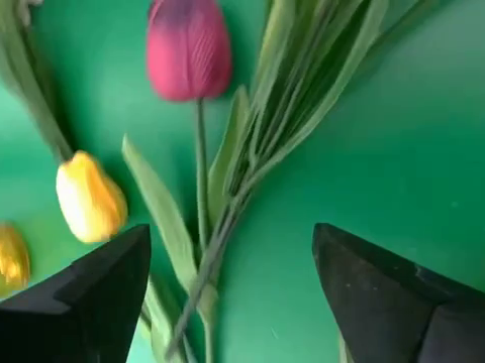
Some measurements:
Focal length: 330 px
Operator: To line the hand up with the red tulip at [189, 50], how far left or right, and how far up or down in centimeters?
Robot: Shift 1.6 centimetres to the left and 5.8 centimetres up.
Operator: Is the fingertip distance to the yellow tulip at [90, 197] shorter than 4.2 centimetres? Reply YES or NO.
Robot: NO.
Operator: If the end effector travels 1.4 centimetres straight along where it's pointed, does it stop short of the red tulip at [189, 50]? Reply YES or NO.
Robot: YES.
